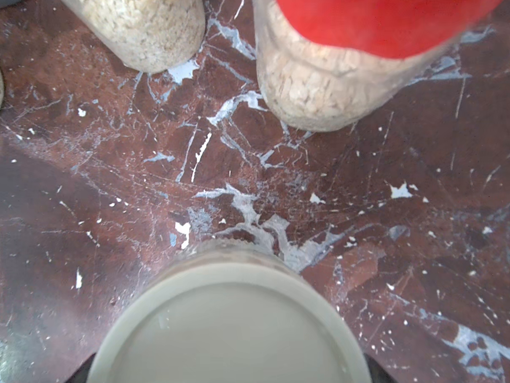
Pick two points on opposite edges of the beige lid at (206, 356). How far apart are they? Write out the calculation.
Actual span ≈ 7.2 cm
Endpoints: (96, 356), (362, 356)
Apparent span = 362 - 96 = 266 px
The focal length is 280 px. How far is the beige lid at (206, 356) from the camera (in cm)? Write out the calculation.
Depth = focal length · actual span / apparent span = 280 · 7.2 / 266 = 7.6 cm
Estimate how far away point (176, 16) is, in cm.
15.1
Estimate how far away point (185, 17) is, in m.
0.16
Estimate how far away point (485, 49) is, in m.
0.16
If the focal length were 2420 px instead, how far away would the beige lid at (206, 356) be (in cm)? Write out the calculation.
Depth = focal length · actual span / apparent span = 2420 · 7.2 / 266 = 65.5 cm
